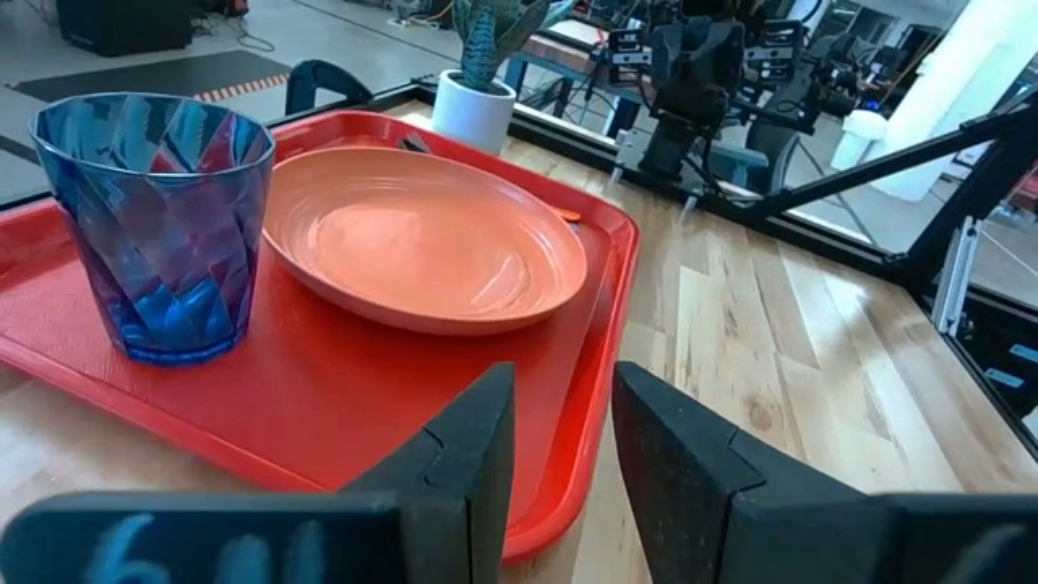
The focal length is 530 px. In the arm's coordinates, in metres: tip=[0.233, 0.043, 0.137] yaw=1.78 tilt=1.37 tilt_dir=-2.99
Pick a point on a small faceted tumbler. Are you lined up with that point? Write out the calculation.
Small faceted tumbler: pixel (156, 161)
Spot straight below the gripper: below the image
Offset right in the image: about -0.186 m
Offset up in the image: about 0.173 m
Image right, in the arm's axes = (cos(yaw), sin(yaw)) = (cos(1.78), sin(1.78)) = (-0.208, 0.978)
Image up, in the arm's axes = (-sin(yaw), cos(yaw)) = (-0.978, -0.208)
Move = offset right * image right + offset up * image up = -0.186 * (-0.208, 0.978) + 0.173 * (-0.978, -0.208) = (-0.131, -0.218) m
Target = tip + move = (0.233, 0.043) + (-0.131, -0.218) = (0.102, -0.175) m
Distance to move = sqrt((-0.131)^2 + (-0.218)^2) = 0.254 m
Lined up (within 0.02 m)? 0.254 >= 0.02, so no
